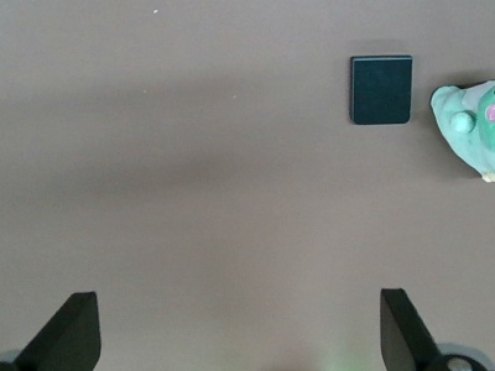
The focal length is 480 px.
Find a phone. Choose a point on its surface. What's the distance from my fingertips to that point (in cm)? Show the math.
Where the fingertips would meet: at (239, 299), depth ~ 16.4 cm
Phone: at (381, 89), depth ~ 58.4 cm
Ahead = object depth - fingertip depth = 58.4 - 16.4 = 42.0 cm
Right of the fingertips ~ 14.5 cm
Down from the fingertips ~ -10.4 cm
Distance = sqrt(ahead**2 + right**2 + down**2) = sqrt(42.0**2 + 14.5**2 + (-10.4)**2) = 45.6 cm
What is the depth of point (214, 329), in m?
0.68
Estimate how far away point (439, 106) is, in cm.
56.5
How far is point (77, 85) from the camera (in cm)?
58.8
